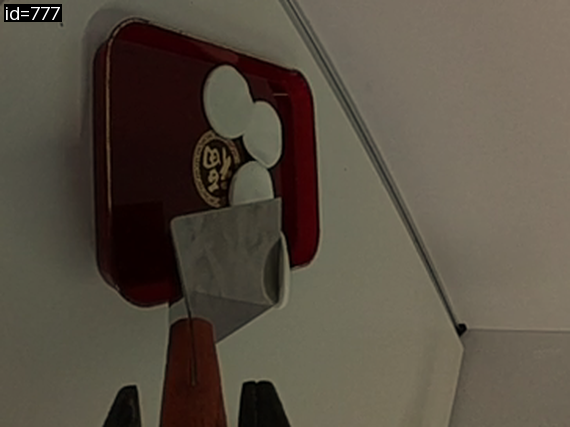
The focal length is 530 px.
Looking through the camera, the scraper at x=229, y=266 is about 22.9 cm away.
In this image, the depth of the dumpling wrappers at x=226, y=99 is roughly 38.6 cm.
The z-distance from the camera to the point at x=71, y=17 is 27.4 cm.
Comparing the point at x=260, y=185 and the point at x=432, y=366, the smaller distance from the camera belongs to the point at x=260, y=185.
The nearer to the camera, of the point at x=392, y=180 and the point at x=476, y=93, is the point at x=476, y=93.
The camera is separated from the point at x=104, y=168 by 28.7 cm.
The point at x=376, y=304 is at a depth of 64.8 cm.
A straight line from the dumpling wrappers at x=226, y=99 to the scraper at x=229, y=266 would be 19.2 cm long.
